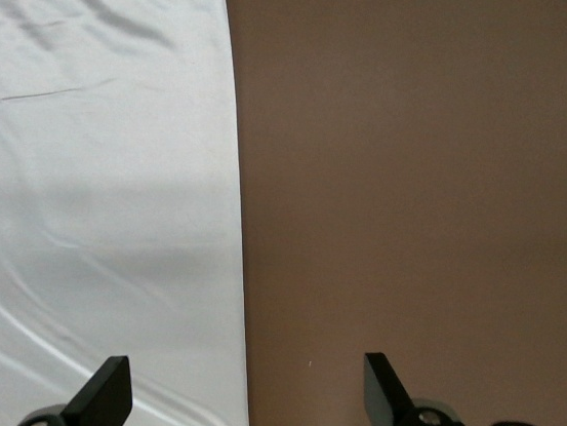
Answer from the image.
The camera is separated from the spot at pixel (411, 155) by 52 cm.
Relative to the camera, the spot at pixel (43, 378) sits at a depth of 55 cm.
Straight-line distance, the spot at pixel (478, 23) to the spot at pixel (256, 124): 30 cm.
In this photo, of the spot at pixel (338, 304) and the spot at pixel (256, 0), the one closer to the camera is the spot at pixel (256, 0).
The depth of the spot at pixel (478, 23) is 50 cm.
